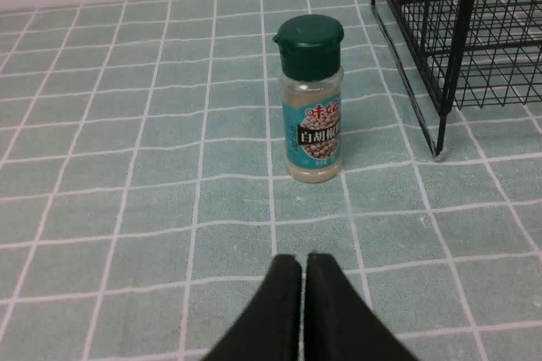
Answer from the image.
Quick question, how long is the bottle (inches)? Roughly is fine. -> 4in.
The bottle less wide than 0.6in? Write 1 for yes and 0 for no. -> 0
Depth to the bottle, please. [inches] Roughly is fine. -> 11in.
